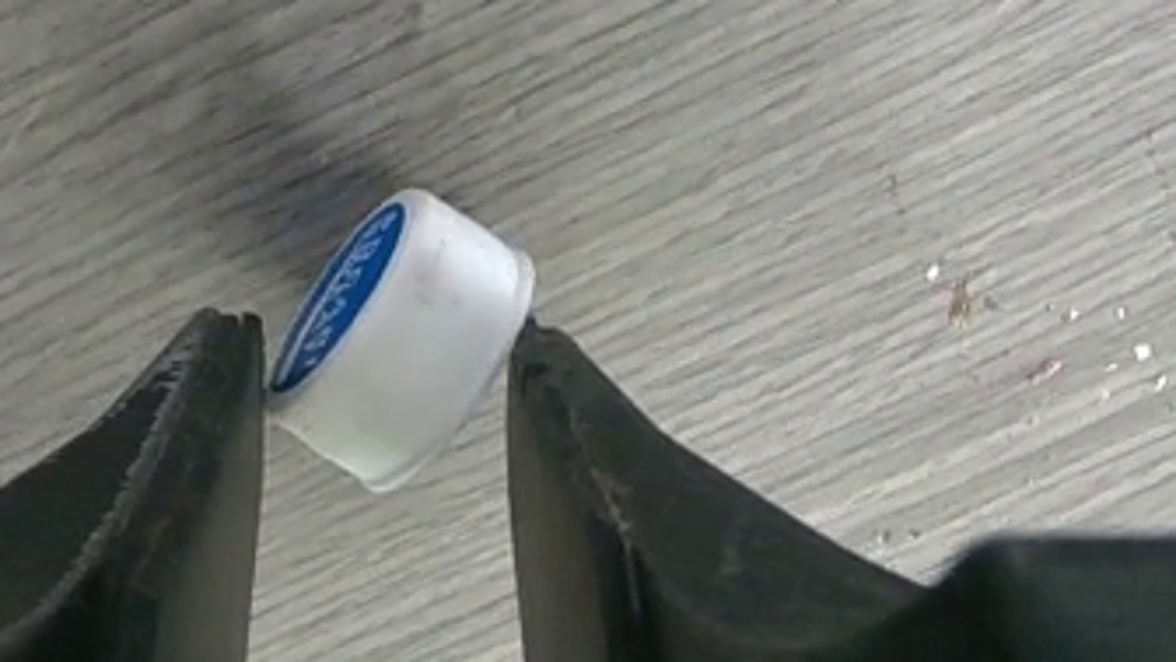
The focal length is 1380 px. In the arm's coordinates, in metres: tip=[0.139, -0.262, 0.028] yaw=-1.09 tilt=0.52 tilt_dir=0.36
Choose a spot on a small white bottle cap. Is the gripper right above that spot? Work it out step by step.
Small white bottle cap: at (404, 327)
Spot straight below the gripper: (382, 354)
Offset right in the picture: about 0.001 m
Offset up in the picture: about 0.007 m
Picture right, in the arm's axes = (cos(yaw), sin(yaw)) = (cos(-1.09), sin(-1.09)) = (0.462, -0.887)
Picture up, in the arm's axes = (-sin(yaw), cos(yaw)) = (0.887, 0.462)
Move = offset right * picture right + offset up * picture up = 0.001 * (0.462, -0.887) + 0.007 * (0.887, 0.462) = (0.007, 0.002) m
Goal = tip + move = (0.139, -0.262) + (0.007, 0.002) = (0.146, -0.260) m
Distance to move = sqrt(0.007^2 + 0.002^2) = 0.007 m
Lined up (within 0.02 m)? 0.007 < 0.02, so yes
